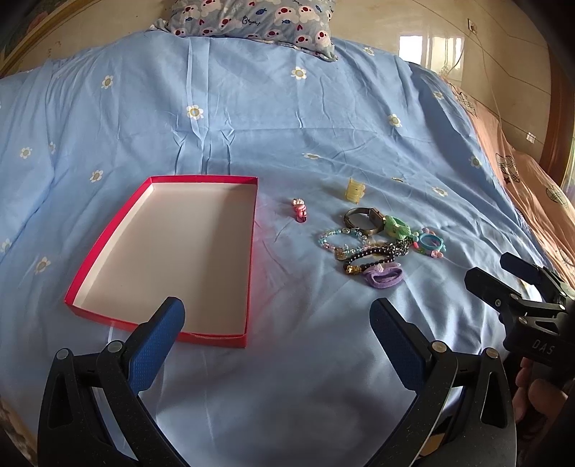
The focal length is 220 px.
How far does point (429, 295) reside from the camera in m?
0.207

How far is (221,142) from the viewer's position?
52.3cm

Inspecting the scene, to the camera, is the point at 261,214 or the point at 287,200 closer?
the point at 261,214

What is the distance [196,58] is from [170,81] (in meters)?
0.102

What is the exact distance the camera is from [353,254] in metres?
0.275

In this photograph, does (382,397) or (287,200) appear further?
(287,200)

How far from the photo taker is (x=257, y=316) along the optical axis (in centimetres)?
20.6

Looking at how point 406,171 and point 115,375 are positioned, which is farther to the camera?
point 406,171

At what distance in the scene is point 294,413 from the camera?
0.430ft

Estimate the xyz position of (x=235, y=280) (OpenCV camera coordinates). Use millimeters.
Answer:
(-47, 49, 241)

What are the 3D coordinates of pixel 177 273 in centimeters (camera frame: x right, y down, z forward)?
(-11.8, 4.4, 24.1)

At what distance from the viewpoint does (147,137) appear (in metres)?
0.475

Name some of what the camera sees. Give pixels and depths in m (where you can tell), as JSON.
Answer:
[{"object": "peach blanket", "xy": [532, 201]}, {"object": "shallow red box", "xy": [108, 248], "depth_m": 0.246}, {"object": "purple hair tie", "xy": [383, 277]}, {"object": "pink clip", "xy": [299, 210], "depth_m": 0.337}]

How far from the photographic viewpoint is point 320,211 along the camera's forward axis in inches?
13.81

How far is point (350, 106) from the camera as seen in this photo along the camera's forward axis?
55.8 cm

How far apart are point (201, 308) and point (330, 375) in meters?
0.141

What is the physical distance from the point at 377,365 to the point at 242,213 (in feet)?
0.896

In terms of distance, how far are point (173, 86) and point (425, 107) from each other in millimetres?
839
